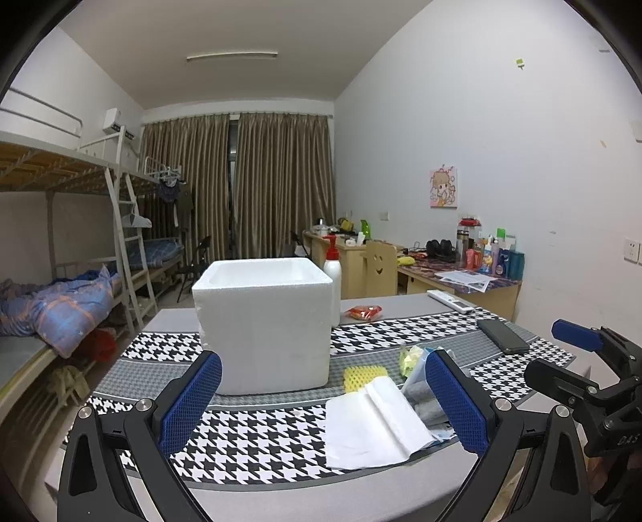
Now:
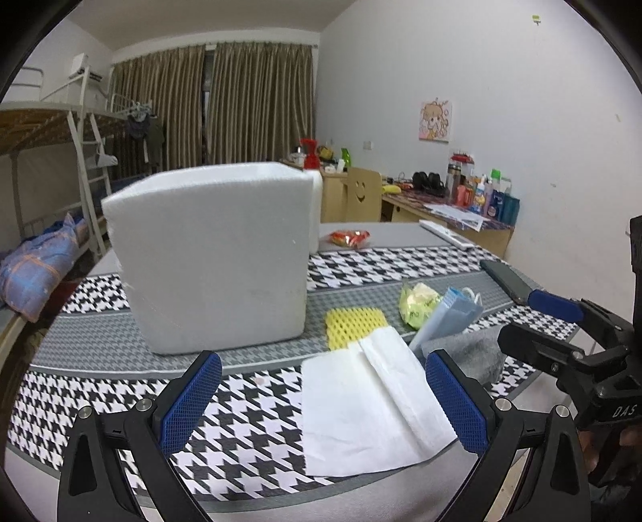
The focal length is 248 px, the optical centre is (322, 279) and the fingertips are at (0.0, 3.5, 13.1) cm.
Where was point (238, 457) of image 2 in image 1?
[280, 457]
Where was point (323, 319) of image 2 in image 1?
[341, 374]
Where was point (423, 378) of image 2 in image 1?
[407, 406]
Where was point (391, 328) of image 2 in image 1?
[388, 378]
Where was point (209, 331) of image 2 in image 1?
[258, 381]
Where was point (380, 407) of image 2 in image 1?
[377, 427]
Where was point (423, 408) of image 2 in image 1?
[405, 425]
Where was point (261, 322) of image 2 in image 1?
[298, 375]
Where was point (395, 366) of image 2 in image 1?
[387, 400]
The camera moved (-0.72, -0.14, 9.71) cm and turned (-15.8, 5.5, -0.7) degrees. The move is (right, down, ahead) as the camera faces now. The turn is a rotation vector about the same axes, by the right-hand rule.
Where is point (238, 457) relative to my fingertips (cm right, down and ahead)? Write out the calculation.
Match in image 1: (280, 457)
Lens distortion: large, but it mostly cancels out here
Without the rotation = (280, 457) rotated by (15.8, -5.5, 0.7) degrees = (261, 370)
Shift in y = 370 − 457 = -87 px
Pixels from centre = 370 − 279 = 91 px
Depth = (focal length × move down − pixels from centre × move ahead) ÷ shift = (248 × (-0.14) − 91 × 9.71) ÷ (-87) = (-34.72 − 883.61) ÷ (-87) = -918.33 ÷ (-87) = 10.6 cm
Right of the camera ≈ -4.7 cm
Down from the camera ≈ 9.9 cm
Offset = (right, down, depth) − fingertips = (-4.7, 9.9, 10.6) − (0.0, 3.5, 13.1) = (-4.7, 6.4, -2.5) cm
Would the fingertips close on that exact spot? no
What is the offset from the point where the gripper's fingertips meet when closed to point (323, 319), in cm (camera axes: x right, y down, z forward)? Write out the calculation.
Match in image 1: (341, 374)
Lens distortion: too large to triangulate
Depth by eye ≈ 24.2 cm
Right of the camera = (x − centre x) × depth ÷ focal length = (323 − 322) × 24.2 ÷ 248 = 0.1 cm
Down from the camera = (y − centre y) × depth ÷ focal length = (319 − 279) × 24.2 ÷ 248 = 3.9 cm
Offset = (right, down, depth) − fingertips = (0.1, 3.9, 24.2) − (0.0, 3.5, 13.1) = (0.1, 0.4, 11.1) cm
Would the fingertips close on that exact spot? no
